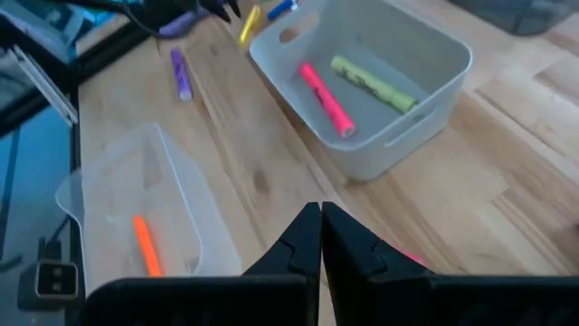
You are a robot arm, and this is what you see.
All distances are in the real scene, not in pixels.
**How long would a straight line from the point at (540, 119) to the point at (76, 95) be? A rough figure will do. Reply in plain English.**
Between the point at (540, 119) and the point at (76, 95), the distance is 741 millimetres.

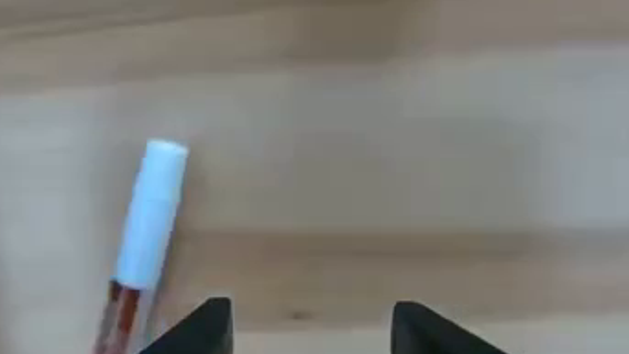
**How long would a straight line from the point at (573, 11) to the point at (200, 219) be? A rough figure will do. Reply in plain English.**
Between the point at (573, 11) and the point at (200, 219), the distance is 83 millimetres.

